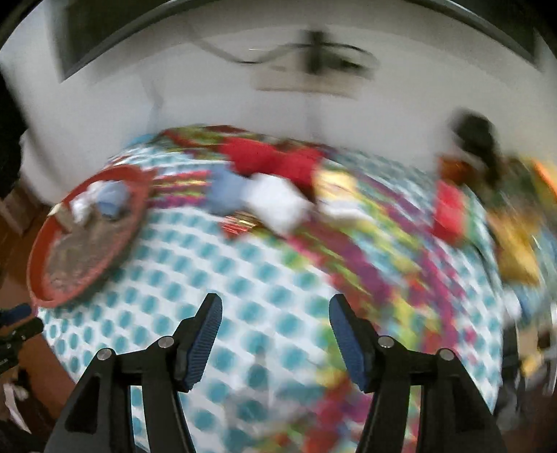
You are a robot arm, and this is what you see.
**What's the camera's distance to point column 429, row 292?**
~21.3 centimeters

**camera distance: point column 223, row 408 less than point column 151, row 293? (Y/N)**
Y

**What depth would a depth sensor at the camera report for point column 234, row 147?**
~28.5 centimeters

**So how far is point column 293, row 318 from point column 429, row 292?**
~16.5 centimeters

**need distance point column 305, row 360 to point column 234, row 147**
~26.8 centimeters

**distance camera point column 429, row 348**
~17.0 centimeters

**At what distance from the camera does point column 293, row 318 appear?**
~21.0 centimeters

